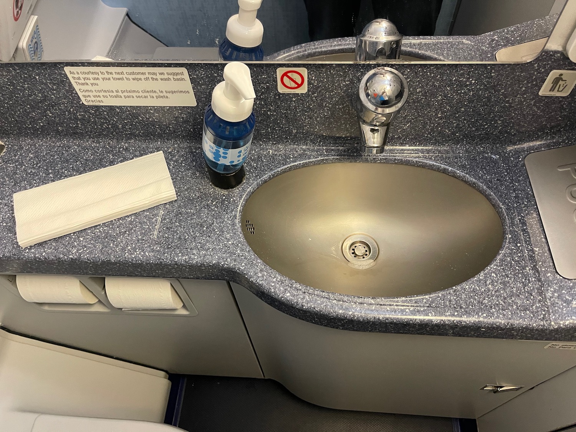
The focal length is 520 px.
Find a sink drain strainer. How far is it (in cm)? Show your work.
Pixel: (360, 249)
Opposite edges: (342, 246), (377, 252)
Span in the image = √((377 − 342)² + (252 − 246)²) = 36 px
Physical span ≈ 5.1 cm
Depth = focal length × physical span ÷ span in the image = 520 × 5.1 ÷ 36 = 73.7 cm
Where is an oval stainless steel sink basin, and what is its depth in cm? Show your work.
Pixel: (373, 229)
Opposite edges: (242, 220), (502, 236)
Span in the image = √((502 − 242)² + (236 − 220)²) = 260 px
Physical span ≈ 36.4 cm
Depth = focal length × physical span ÷ span in the image = 520 × 36.4 ÷ 260 = 72.8 cm
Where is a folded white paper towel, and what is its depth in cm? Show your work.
Pixel: (91, 199)
Opposite edges: (16, 223), (169, 174)
Span in the image = √((169 − 16)² + (223 − 174)²) = 161 px
Physical span ≈ 20.6 cm
Depth = focal length × physical span ÷ span in the image = 520 × 20.6 ÷ 161 = 66.5 cm
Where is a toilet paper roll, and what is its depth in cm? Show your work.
Pixel: (53, 289)
Opposite edges: (16, 284), (97, 297)
Span in the image = √((97 − 16)² + (297 − 284)²) = 82 px
Physical span ≈ 10.6 cm
Depth = focal length × physical span ÷ span in the image = 520 × 10.6 ÷ 82 = 67.2 cm
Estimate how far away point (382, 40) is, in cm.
61.9
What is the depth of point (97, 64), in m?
0.663
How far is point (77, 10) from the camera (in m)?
0.661
